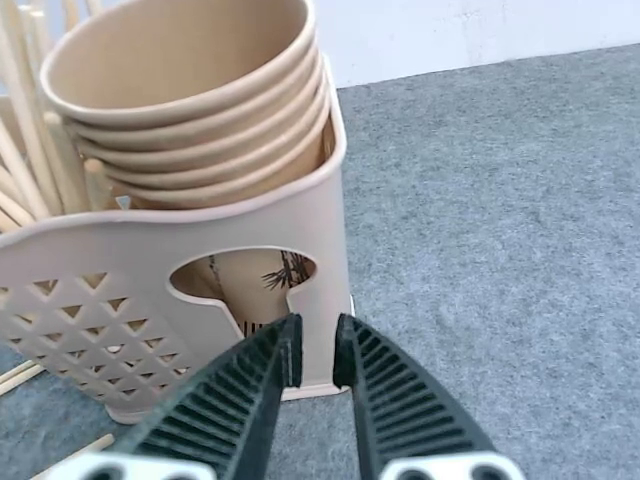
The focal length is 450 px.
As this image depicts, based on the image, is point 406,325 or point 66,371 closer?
point 66,371

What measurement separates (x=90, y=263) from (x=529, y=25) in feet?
1.568

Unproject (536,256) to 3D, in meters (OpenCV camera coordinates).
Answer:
(0.134, 0.011, 0.297)

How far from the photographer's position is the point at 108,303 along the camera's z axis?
0.159m

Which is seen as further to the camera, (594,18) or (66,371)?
(594,18)

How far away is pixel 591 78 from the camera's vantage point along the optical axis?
44.2 cm

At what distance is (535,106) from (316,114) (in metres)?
0.362

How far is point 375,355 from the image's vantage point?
111mm

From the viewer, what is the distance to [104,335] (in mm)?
175

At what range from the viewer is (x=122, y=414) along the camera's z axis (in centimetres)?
24.0

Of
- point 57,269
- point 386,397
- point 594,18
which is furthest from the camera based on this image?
point 594,18

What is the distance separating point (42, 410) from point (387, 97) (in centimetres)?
38.1

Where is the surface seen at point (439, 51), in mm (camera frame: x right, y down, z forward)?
(111, -194, 466)

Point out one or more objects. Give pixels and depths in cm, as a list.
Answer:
- basket [151,290]: 15.3 cm

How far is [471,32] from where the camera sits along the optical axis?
1.498ft

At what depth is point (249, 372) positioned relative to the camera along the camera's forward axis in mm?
107

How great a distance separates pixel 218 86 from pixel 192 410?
11.8 cm

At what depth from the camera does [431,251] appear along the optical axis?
1.011 feet
